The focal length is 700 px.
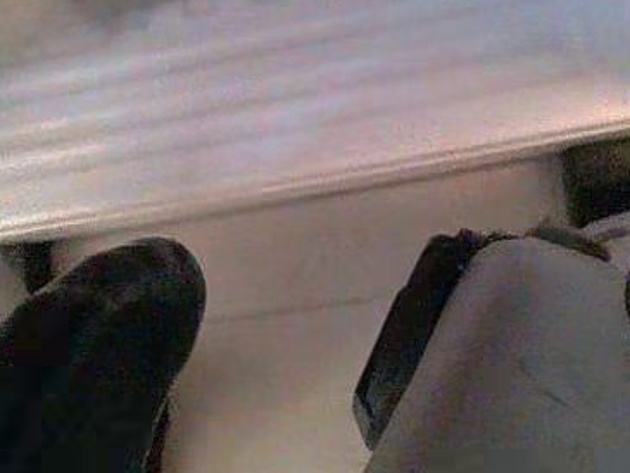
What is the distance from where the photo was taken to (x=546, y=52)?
0.400 m

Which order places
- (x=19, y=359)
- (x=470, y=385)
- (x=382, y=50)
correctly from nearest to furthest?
(x=19, y=359) → (x=470, y=385) → (x=382, y=50)

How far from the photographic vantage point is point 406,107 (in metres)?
0.422

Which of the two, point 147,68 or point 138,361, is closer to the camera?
point 138,361

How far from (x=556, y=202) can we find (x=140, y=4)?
30.5 cm

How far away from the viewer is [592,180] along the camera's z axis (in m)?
0.446

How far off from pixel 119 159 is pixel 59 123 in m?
0.051

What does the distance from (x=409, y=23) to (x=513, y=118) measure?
86mm

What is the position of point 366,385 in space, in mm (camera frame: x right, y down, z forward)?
(12, 32, 155)

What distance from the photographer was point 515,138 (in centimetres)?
40.9

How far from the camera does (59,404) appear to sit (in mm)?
68

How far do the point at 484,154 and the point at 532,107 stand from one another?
0.133ft

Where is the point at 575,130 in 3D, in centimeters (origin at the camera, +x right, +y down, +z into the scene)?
(15.5, -6.3, 40.2)

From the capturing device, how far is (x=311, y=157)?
439 millimetres

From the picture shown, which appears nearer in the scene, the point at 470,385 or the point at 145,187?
the point at 470,385

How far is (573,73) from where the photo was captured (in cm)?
39.7

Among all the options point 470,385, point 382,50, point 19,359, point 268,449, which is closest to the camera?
point 19,359

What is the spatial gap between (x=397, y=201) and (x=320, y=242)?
0.067 metres

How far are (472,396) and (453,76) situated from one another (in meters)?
0.331

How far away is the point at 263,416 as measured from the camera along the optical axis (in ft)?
1.841

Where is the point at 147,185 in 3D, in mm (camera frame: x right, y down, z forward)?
(-108, -34, 466)

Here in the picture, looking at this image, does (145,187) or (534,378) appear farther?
(145,187)

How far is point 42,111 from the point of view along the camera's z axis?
19.08 inches
